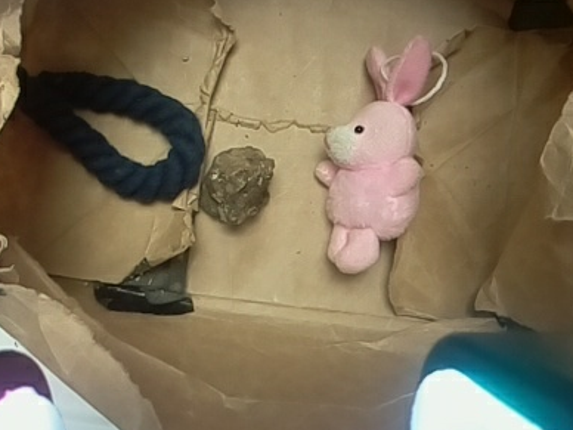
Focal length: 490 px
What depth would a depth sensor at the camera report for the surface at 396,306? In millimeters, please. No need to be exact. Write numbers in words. two hundred forty-eight millimetres
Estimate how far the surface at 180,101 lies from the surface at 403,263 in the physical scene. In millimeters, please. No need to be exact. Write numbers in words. one hundred thirty-seven millimetres
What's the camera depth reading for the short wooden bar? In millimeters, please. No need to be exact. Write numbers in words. not in this picture
